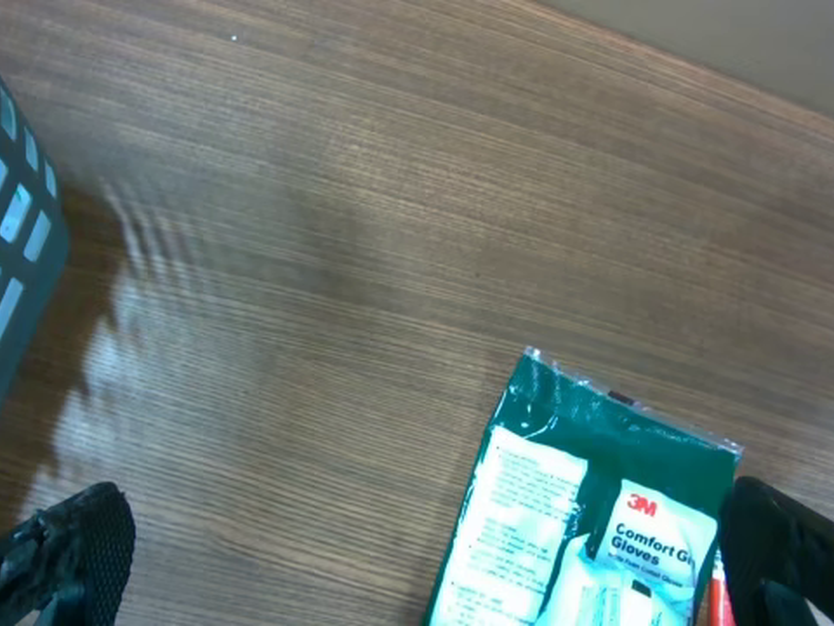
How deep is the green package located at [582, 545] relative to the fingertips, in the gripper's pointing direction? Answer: Around 0.131 metres forward.
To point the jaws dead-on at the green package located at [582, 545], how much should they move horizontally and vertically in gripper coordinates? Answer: It's 0.078 metres right and 0.155 metres down.
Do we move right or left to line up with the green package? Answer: Easy: right.
